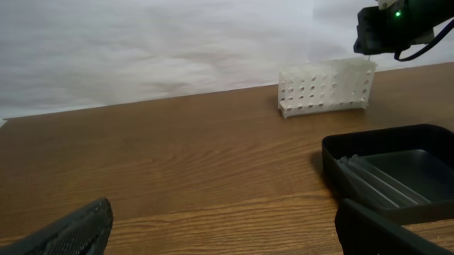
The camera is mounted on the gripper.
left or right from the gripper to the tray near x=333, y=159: right
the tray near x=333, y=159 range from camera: 29.8 cm
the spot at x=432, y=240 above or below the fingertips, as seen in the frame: below
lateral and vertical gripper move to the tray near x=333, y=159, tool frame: right 14.0 cm and down 9.5 cm
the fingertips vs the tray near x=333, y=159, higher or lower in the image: lower
